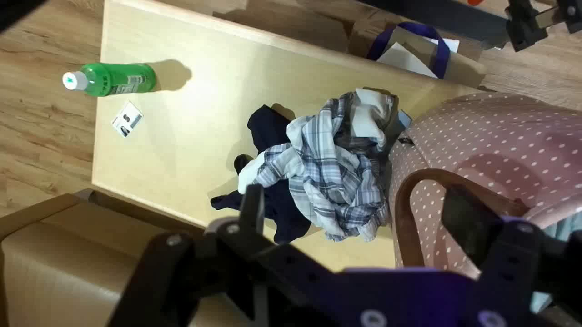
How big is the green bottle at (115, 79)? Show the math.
Physical span ~ 19.2 cm
Edges: (62, 79), (156, 79)
Span in pixels = 156 - 62 = 94 px
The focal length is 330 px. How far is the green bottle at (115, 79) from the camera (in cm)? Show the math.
Distance from the camera = focal length * physical span / span in pixels = 330 * 19.2 / 94 = 67.4 cm
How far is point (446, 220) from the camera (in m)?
0.158
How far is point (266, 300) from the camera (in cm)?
9.8
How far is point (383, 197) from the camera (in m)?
0.590
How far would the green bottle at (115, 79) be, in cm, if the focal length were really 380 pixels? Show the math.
Distance from the camera = focal length * physical span / span in pixels = 380 * 19.2 / 94 = 77.6 cm
